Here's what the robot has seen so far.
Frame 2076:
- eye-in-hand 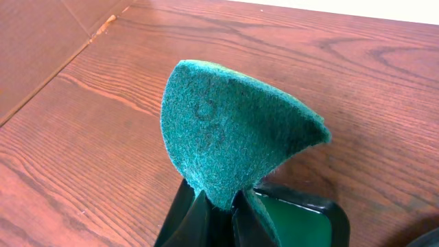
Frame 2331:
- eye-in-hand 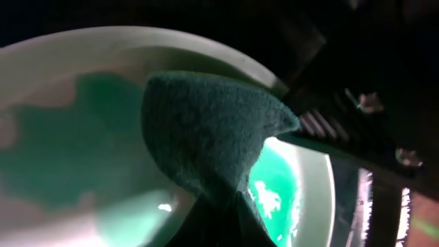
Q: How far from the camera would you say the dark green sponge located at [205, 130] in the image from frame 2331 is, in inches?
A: 3.7 inches.
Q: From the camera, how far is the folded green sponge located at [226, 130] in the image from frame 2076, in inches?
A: 3.4 inches.
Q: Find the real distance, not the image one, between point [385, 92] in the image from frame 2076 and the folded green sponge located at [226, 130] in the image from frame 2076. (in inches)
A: 14.1 inches.
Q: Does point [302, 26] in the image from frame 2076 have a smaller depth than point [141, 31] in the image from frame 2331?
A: No.
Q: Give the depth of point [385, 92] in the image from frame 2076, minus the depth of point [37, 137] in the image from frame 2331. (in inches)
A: 9.7 inches.
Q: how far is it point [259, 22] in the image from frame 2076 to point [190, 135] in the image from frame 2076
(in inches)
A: 18.3 inches.
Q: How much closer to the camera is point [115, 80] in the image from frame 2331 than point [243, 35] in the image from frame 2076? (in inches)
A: 14.7 inches.
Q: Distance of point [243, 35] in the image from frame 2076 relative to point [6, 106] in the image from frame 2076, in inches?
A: 20.3 inches.
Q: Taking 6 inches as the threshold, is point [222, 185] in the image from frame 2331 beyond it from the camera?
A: No.
